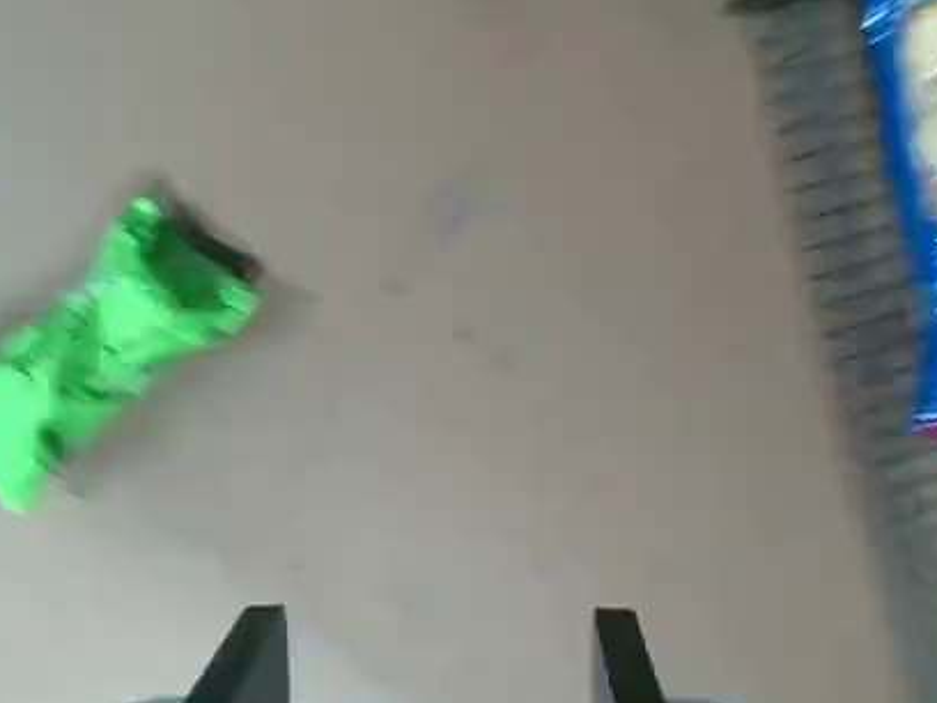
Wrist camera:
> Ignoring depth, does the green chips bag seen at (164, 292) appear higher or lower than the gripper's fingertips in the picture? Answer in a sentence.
The green chips bag seen at (164, 292) is higher in the picture.
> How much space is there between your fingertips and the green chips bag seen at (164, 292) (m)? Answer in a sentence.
The distance separating the green chips bag seen at (164, 292) from the fingertips is 0.217 meters.
